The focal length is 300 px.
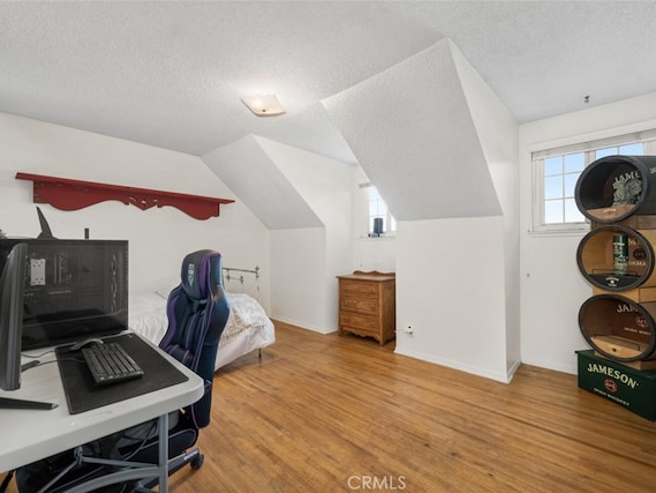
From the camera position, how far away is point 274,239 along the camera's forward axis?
5.06 m

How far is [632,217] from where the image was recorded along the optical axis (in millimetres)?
2197

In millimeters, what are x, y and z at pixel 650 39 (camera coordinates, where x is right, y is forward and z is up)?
(2002, 1813, 1278)

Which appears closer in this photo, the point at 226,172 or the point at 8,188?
the point at 8,188

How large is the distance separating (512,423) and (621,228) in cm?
164

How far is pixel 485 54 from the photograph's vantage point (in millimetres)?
1975

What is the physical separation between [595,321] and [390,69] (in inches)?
105

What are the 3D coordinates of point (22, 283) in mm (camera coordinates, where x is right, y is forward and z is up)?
(-787, 791, -95)

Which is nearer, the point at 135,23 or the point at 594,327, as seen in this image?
the point at 135,23

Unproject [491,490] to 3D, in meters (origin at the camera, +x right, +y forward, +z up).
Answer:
(0.84, 1.51, -1.24)

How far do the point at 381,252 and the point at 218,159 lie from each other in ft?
8.60

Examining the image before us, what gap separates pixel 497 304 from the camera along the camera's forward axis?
8.97ft

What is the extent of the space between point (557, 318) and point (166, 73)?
13.1 feet

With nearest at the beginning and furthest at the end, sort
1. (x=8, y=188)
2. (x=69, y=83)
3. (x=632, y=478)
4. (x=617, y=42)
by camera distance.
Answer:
1. (x=632, y=478)
2. (x=617, y=42)
3. (x=69, y=83)
4. (x=8, y=188)

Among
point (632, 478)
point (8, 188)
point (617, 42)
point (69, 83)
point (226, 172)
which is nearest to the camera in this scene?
point (632, 478)

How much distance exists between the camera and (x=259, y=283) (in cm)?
498

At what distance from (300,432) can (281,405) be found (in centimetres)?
38

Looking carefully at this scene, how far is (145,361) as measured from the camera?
119cm

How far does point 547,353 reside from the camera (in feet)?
9.59

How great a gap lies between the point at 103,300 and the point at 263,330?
169 centimetres

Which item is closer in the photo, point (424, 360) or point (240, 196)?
point (424, 360)

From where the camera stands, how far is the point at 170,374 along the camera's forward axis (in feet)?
3.51

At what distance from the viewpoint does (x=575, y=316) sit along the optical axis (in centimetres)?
275
